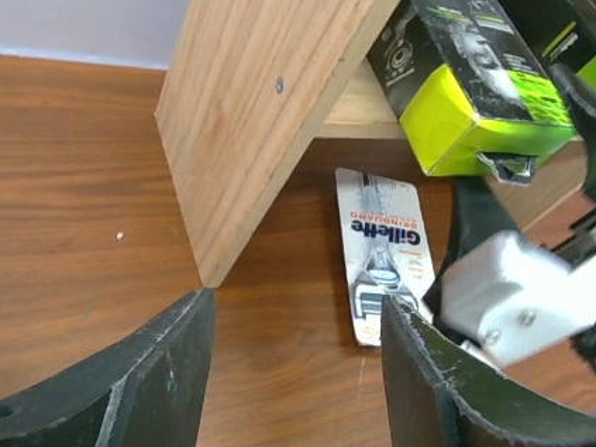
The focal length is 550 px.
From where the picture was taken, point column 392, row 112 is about 0.354 m away.
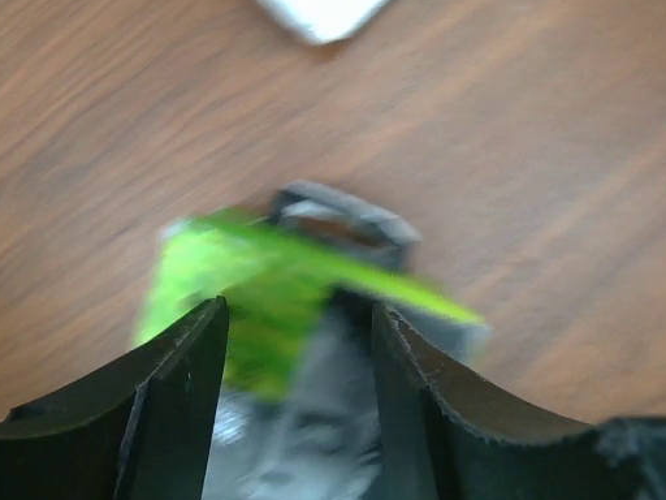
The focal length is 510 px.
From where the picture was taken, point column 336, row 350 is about 0.152 m away.
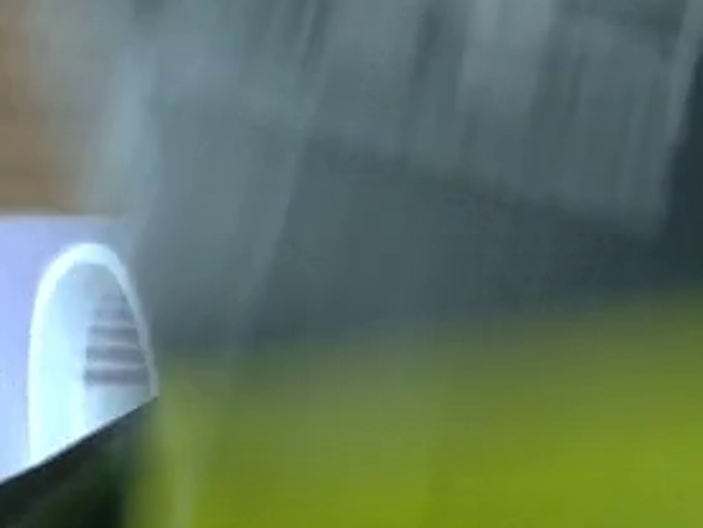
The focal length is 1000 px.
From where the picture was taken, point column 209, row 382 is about 0.080 m away.
